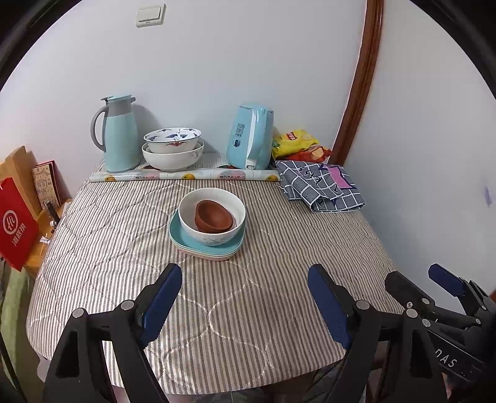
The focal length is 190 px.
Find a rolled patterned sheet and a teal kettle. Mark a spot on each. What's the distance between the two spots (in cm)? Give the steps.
Rolled patterned sheet: at (186, 176), depth ≈ 50.8 cm
Teal kettle: at (250, 136), depth ≈ 51.3 cm
Offset in the image plane ≈ 21.6 cm
Depth offset = 51.3 - 50.8 = 0.5 cm
Straight-line distance = sqrt(offset in the image plane^2 + depth offset^2) = sqrt(21.6^2 + 0.5^2) = 21.6 cm
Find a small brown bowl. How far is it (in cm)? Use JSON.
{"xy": [214, 215], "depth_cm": 35.2}
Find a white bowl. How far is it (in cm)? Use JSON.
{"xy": [210, 232], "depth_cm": 32.3}
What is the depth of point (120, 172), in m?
0.491
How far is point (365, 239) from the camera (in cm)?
46.2
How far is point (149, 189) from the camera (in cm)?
46.9
